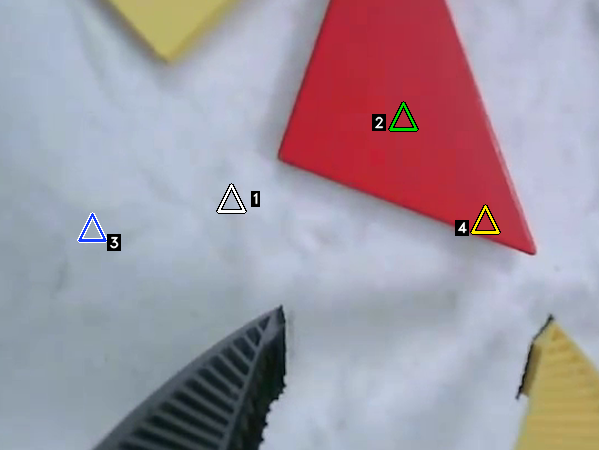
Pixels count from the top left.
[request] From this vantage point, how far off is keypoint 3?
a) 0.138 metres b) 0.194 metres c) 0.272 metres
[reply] a) 0.138 metres
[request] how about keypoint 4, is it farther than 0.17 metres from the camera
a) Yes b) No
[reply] b) No
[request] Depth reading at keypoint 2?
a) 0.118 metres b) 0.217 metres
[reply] a) 0.118 metres
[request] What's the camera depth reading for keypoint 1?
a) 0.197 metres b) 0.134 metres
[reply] b) 0.134 metres
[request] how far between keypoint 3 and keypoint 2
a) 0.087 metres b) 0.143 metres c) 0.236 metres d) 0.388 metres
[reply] a) 0.087 metres
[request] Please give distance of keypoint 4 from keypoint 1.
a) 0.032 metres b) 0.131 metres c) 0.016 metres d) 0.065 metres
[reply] d) 0.065 metres
